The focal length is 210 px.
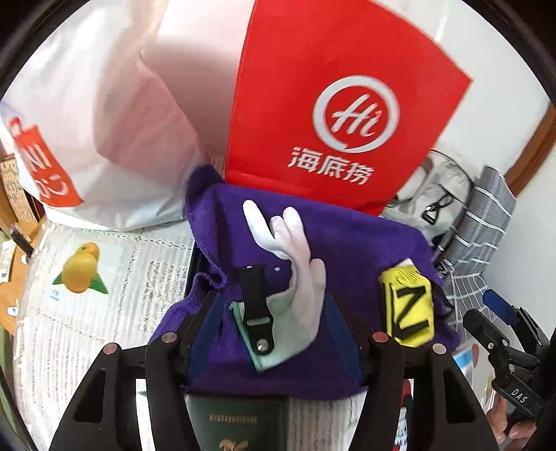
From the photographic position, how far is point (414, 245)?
0.28 metres

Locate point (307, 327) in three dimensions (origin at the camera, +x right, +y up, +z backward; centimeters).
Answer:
(3.0, -8.0, -18.5)

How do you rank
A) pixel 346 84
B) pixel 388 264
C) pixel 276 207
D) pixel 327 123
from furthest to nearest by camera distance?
1. pixel 388 264
2. pixel 276 207
3. pixel 327 123
4. pixel 346 84

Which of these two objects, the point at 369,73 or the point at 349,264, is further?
the point at 349,264

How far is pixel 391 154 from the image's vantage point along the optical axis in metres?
0.20

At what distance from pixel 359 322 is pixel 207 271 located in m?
0.14

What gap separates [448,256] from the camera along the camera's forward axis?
260 mm

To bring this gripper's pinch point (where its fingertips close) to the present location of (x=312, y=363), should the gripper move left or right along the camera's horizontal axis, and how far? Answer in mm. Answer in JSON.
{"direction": "right", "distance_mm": 38}

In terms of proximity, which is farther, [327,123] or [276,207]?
[276,207]

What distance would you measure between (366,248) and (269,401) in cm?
23.5

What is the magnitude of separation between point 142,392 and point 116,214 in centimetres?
17.4

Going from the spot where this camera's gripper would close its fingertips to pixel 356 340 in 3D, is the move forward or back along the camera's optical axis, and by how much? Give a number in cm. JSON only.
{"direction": "back", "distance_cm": 5.9}

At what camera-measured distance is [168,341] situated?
0.07 m

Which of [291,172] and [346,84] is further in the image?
[291,172]

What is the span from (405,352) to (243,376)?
138 mm

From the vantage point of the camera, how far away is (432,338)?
19.7 cm

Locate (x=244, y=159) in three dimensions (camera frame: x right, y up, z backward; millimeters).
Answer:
(-33, 87, -215)

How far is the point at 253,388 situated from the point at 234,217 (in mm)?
177

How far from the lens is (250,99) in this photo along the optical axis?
156 millimetres

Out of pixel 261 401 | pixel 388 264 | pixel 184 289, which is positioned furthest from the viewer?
pixel 388 264

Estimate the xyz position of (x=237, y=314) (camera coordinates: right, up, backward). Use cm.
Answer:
(-3.5, -6.9, -18.8)

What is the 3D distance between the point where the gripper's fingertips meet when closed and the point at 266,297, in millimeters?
76

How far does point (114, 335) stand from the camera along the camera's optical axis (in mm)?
150

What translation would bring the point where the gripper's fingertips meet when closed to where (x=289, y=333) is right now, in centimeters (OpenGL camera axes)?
(1.4, -4.9, -5.1)

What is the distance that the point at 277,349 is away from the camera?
175 mm

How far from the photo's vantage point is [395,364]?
5.7cm

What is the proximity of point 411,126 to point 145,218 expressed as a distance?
0.961 ft
